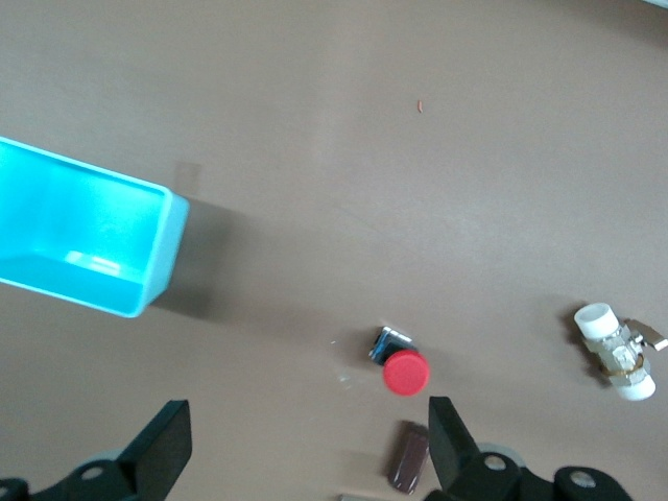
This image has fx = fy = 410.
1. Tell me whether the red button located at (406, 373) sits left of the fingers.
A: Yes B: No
B: No
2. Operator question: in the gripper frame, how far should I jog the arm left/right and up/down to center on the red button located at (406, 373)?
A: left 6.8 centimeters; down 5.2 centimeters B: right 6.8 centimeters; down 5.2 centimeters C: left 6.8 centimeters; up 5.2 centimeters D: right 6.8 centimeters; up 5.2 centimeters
B: right 6.8 centimeters; down 5.2 centimeters
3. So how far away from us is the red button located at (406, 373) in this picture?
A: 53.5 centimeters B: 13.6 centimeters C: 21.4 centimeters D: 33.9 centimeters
D: 33.9 centimeters
